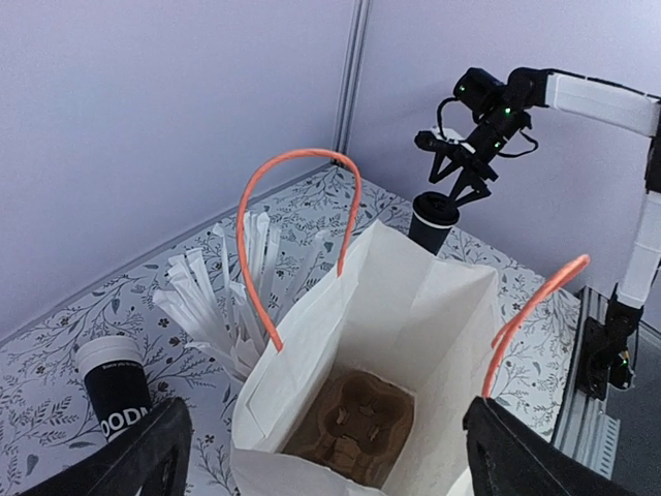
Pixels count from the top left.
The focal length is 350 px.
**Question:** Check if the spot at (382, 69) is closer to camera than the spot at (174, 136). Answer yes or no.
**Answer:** No.

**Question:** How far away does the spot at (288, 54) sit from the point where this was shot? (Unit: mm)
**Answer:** 640 millimeters.

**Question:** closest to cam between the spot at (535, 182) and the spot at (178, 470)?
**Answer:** The spot at (178, 470).

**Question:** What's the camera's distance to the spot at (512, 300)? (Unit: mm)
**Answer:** 613 millimeters.

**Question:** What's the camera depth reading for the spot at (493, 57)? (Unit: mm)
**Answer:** 603 millimeters.

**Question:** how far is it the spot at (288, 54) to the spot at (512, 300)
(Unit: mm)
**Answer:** 659 millimeters.

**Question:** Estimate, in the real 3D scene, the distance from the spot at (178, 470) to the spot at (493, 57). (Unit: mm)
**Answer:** 789 millimeters.

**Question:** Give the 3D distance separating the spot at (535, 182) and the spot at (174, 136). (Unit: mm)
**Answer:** 723 millimeters.

